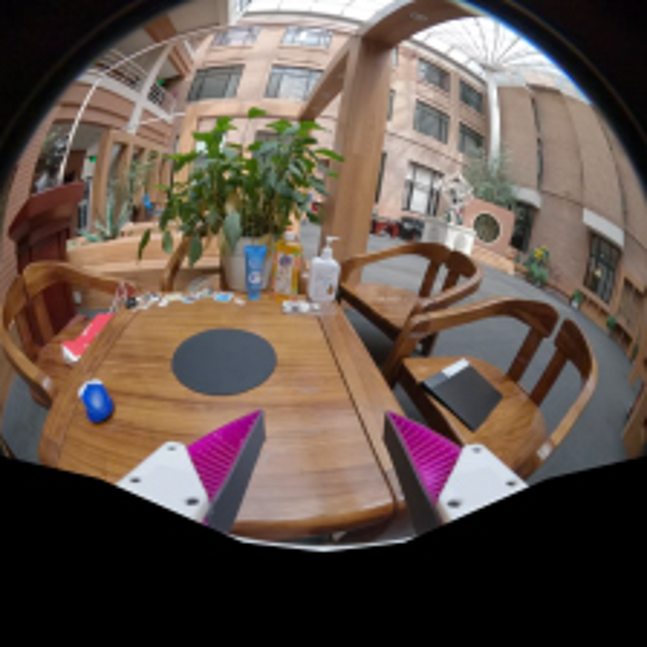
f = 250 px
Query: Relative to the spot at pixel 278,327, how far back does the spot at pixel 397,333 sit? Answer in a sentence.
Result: Measured from the camera, the spot at pixel 397,333 sits behind the spot at pixel 278,327 by 45.6 cm.
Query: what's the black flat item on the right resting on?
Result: It's resting on the seat of a wooden chair.
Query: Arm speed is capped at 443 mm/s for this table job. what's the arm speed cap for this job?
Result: 443 mm/s
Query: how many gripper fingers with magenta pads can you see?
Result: There are two magenta gripper fingers.
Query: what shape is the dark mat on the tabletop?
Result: Round, like a disc
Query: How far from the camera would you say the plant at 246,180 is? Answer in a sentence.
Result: Measured from the camera, the plant at 246,180 is 98.9 cm away.
